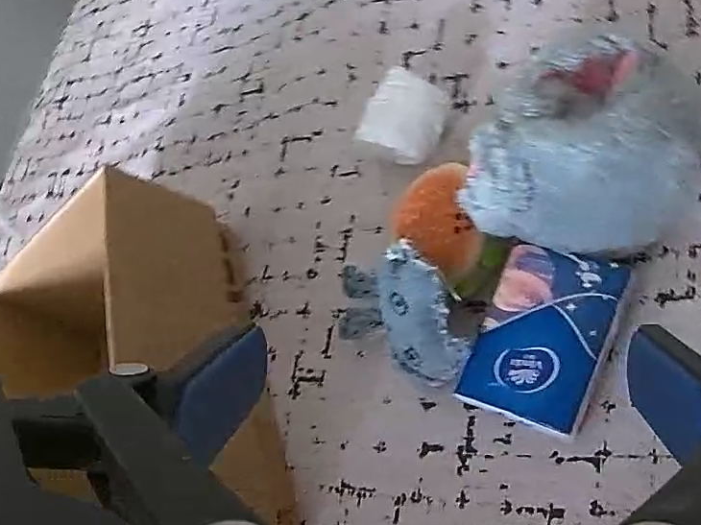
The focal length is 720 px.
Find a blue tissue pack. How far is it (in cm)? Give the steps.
Location: (548, 331)
Opposite edges: (512, 418), (577, 256)
Apparent size = sqrt((577 - 512)^2 + (418 - 256)^2) = 175 px
True size ≈ 6.7 cm
Distance = focal length * true size / apparent size = 720 * 6.7 / 175 = 27.6 cm
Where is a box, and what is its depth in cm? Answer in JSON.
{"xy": [127, 274], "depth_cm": 29.6}
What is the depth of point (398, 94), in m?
0.34
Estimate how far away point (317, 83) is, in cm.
41.7
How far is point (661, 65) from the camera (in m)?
0.27
